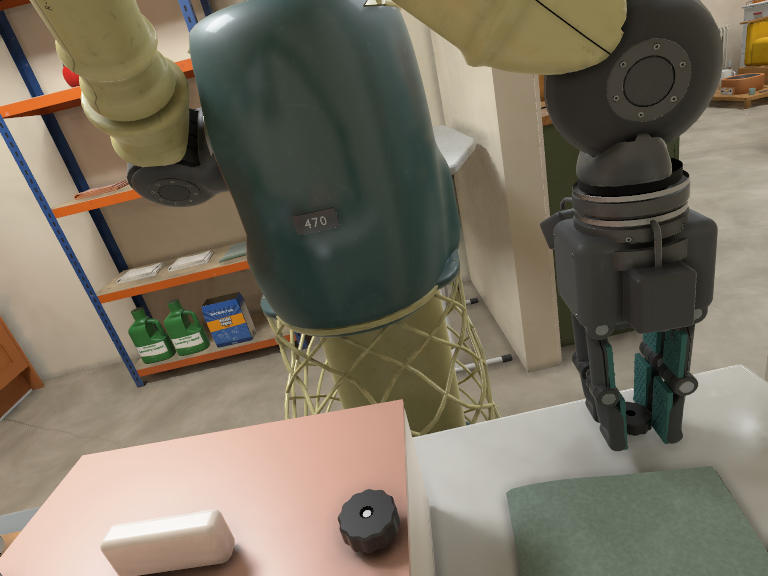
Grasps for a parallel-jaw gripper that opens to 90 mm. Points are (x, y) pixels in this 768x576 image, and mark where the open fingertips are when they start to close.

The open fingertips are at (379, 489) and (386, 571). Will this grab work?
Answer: Yes

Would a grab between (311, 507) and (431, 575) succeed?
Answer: Yes

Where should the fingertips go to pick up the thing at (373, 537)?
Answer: [[322, 551], [419, 508]]

